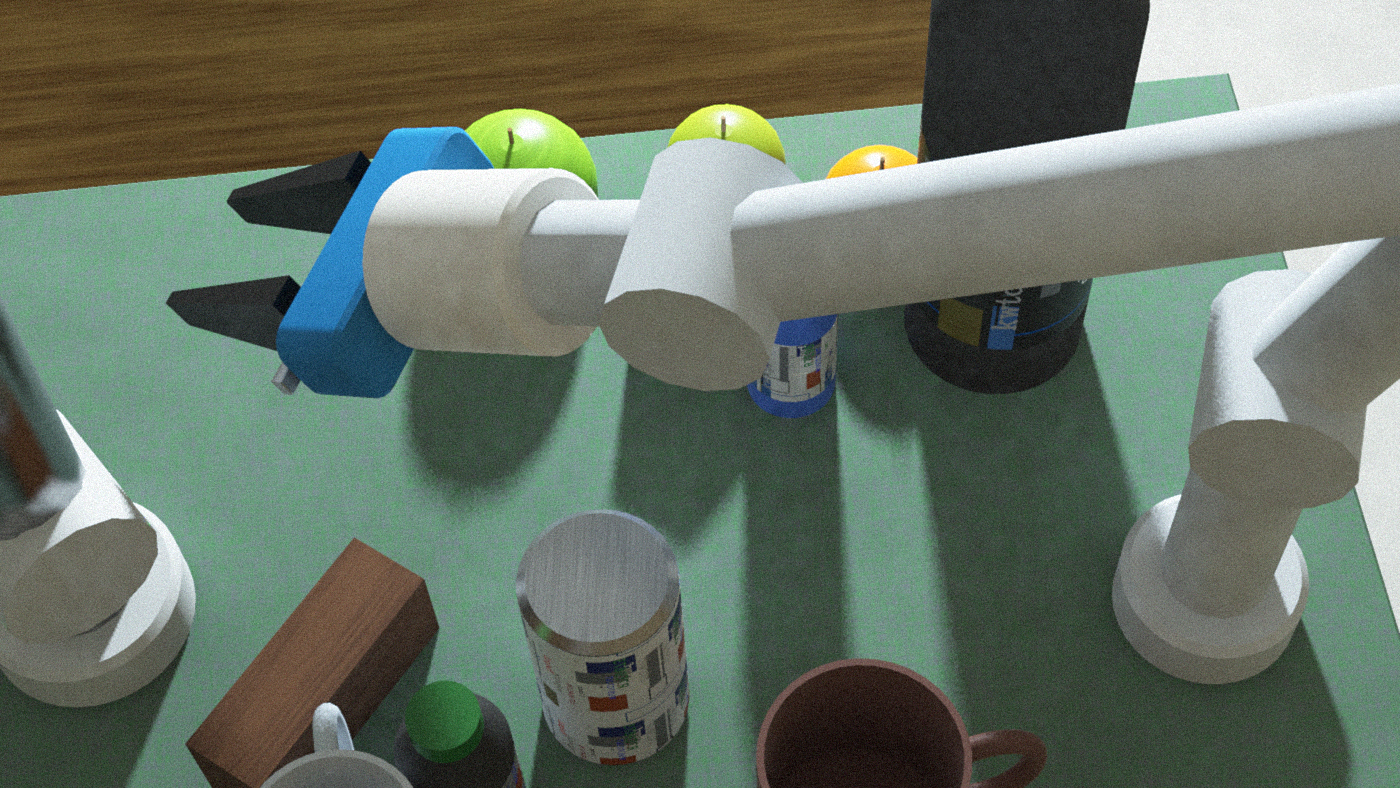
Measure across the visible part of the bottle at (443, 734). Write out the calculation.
Physical size ≈ 4.6 cm
Endpoints: (396, 734), (511, 734)
Size in the image = 511 - 396 = 115 px
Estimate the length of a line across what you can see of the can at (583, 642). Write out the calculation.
Physical size ≈ 6.4 cm
Endpoints: (530, 655), (682, 619)
Size in the image = √((682 - 530)² + (655 - 619)²) = 156 px
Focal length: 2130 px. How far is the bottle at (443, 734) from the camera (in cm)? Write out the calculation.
Distance from the camera = focal length · physical size / size in the image = 2130 · 4.6 / 115 = 85.2 cm
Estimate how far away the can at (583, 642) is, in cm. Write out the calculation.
Distance from the camera = focal length · physical size / size in the image = 2130 · 6.4 / 156 = 87.4 cm
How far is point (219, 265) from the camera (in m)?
1.09
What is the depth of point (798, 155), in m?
1.12
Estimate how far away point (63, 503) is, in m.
0.87
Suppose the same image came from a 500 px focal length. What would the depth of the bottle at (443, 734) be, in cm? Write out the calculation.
Distance from the camera = focal length · physical size / size in the image = 500 · 4.6 / 115 = 20.0 cm
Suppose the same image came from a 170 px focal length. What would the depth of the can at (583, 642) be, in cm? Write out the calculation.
Distance from the camera = focal length · physical size / size in the image = 170 · 6.4 / 156 = 7.0 cm
